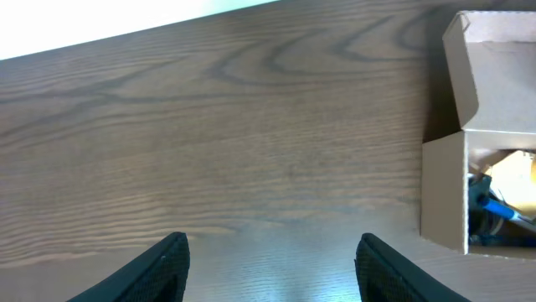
Would nudging the camera leftward bring the blue pen at (490, 205) closer to the middle of the view?
Options: yes | no
no

Rotating the image by a full turn, which half holds the blue pen at (490, 205), left or right?
Options: left | right
right

Measuring the lid at (490, 37)'s sideways offset from the gripper along the camera's right-to-left axis, is it positive or negative?
Options: negative | positive
negative

